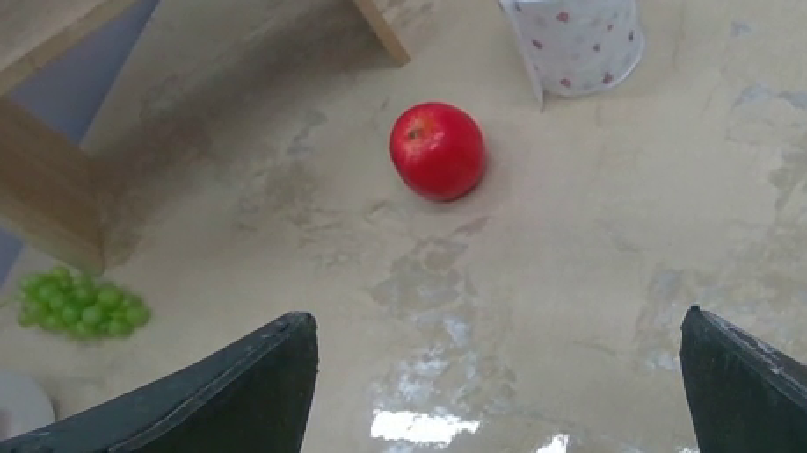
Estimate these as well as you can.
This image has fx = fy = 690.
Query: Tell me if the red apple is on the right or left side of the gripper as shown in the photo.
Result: left
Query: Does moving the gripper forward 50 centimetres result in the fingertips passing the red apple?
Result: yes
